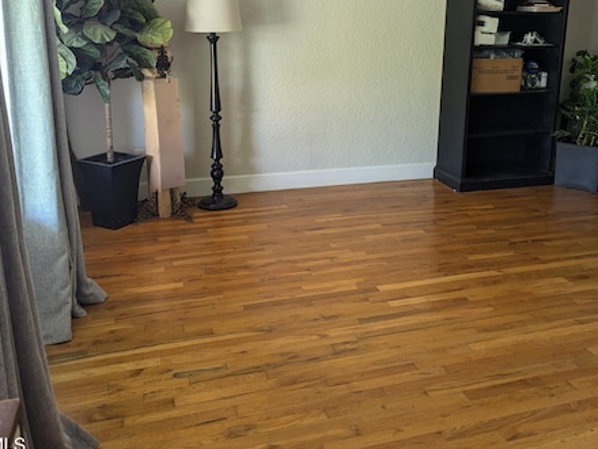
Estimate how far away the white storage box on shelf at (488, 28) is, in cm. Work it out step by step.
Endpoints: (486, 15), (486, 44)
Real span ≈ 23.0 cm
Apparent span = 44 - 15 = 29 px
Focal length ≈ 590 px
Distance = focal length * real span / apparent span = 590 * 23.0 / 29 = 467.9 cm
